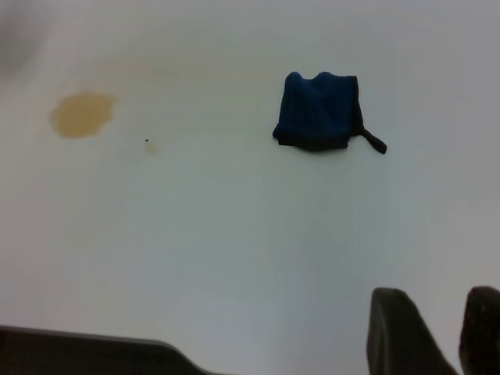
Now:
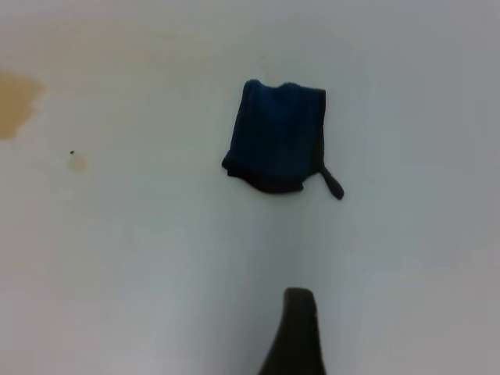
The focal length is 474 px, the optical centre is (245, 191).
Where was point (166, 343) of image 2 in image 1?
[238, 277]
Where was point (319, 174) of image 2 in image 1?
[360, 136]
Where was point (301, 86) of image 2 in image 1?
[334, 75]
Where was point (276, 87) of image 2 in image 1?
[313, 78]
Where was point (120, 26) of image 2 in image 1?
[179, 53]
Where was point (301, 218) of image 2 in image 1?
[351, 170]
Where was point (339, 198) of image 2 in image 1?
[382, 152]
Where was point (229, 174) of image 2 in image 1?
[280, 143]
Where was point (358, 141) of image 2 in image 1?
[392, 109]
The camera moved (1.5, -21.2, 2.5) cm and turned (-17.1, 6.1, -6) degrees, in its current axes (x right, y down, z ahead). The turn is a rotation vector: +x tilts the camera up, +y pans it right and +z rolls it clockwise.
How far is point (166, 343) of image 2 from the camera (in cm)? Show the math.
Same point in image 1: (238, 277)
Lens distortion: small
Corrected for the turn = (238, 277) rotated by (17.1, -6.1, 6) degrees = (186, 131)
Shift in y = 131 - 343 = -212 px
Pixels from centre = 131 - 191 = -60 px
Depth = (focal length * move down - pixels from centre * move ahead) / shift = (474 * (-21.2) - (-60) * 2.5) / (-212) = (-10048.8 - (-150)) / (-212) = -9898.8 / (-212) = 46.7 cm
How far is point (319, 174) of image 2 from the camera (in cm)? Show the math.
Same point in image 1: (360, 136)
Lens distortion: small
Corrected for the turn = (360, 136) rotated by (17.1, -6.1, 6) degrees = (328, -3)
Shift in y = -3 - 174 = -177 px
Pixels from centre = -3 - 191 = -194 px
Depth = (focal length * move down - pixels from centre * move ahead) / shift = (474 * (-21.2) - (-194) * 2.5) / (-177) = (-10048.8 - (-485)) / (-177) = -9563.8 / (-177) = 54.0 cm
